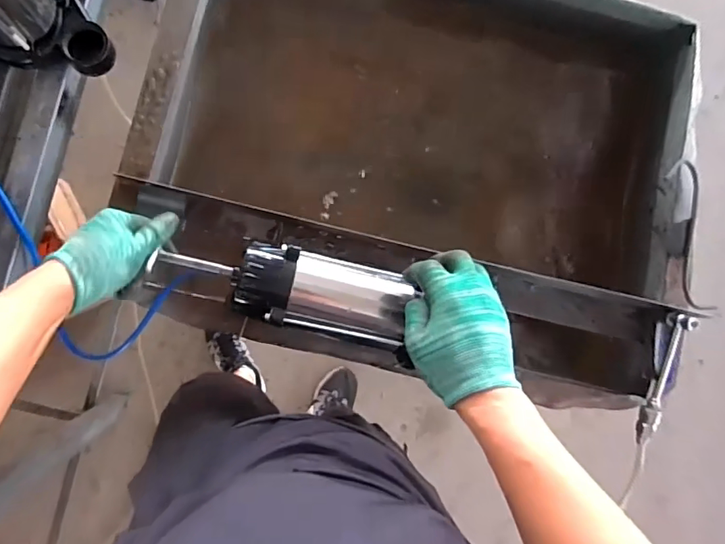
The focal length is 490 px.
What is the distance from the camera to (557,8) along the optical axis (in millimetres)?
729

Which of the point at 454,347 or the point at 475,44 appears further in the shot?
the point at 475,44

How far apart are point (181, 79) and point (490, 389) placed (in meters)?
0.531

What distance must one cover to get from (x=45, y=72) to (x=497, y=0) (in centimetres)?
63.6

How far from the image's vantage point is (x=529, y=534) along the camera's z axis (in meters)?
0.409

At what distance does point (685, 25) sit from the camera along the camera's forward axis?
772 mm

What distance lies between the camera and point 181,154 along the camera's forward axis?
70.1 cm

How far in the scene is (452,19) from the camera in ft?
2.469

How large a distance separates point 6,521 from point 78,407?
1.530 ft

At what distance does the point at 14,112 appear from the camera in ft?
1.908

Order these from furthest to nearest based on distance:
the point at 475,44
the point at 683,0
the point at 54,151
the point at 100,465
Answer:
the point at 683,0 > the point at 100,465 > the point at 475,44 > the point at 54,151

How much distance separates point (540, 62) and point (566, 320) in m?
0.397

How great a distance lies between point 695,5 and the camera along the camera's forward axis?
1.738 meters

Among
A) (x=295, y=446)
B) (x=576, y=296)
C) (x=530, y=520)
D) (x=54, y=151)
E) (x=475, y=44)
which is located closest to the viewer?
(x=530, y=520)

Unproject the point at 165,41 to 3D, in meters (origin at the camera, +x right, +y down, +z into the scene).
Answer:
(-0.257, -0.299, 0.596)

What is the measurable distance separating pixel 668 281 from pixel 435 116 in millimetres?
393

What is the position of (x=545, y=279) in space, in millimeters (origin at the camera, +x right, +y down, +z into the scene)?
(237, 9, 677)

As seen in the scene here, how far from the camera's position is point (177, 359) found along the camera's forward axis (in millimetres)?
1400

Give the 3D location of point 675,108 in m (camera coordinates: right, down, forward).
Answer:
(0.462, -0.246, 0.773)

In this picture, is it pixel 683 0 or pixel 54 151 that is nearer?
pixel 54 151

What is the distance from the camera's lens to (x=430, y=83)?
0.748 meters

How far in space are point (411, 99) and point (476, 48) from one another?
0.138 m

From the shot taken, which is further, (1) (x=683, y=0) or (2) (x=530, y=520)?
(1) (x=683, y=0)
